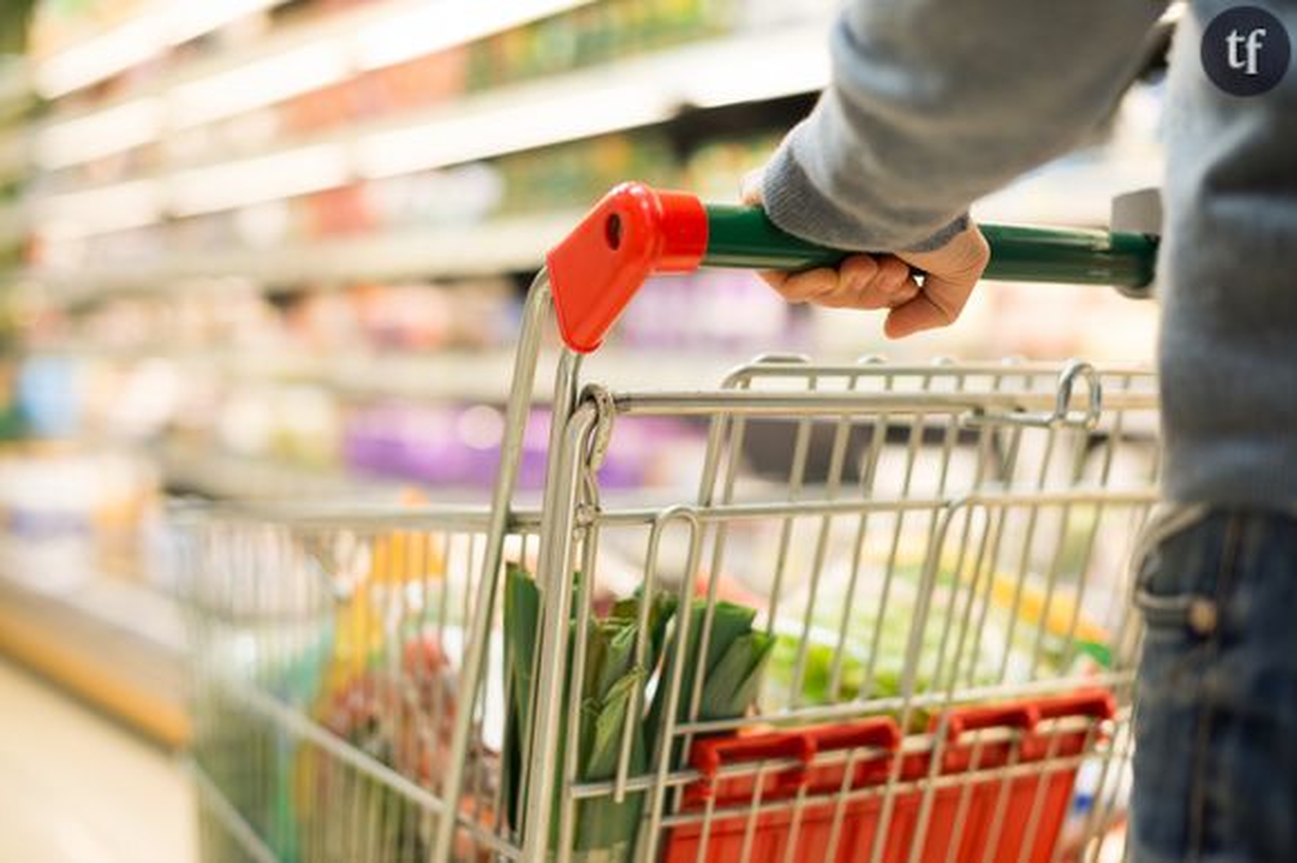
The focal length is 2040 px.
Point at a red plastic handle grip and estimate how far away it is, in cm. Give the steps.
Position in the image: (620, 258)
Edges: (560, 316), (692, 195)
Size in pixels = sqrt((692 - 560)**2 + (316 - 195)**2) = 179 px
Real size ~ 11.0 cm
Distance from the camera = focal length * real size / size in pixels = 2040 * 11.0 / 179 = 125.4 cm
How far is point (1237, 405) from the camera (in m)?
1.084
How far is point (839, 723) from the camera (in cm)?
148.2
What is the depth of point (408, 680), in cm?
164.4
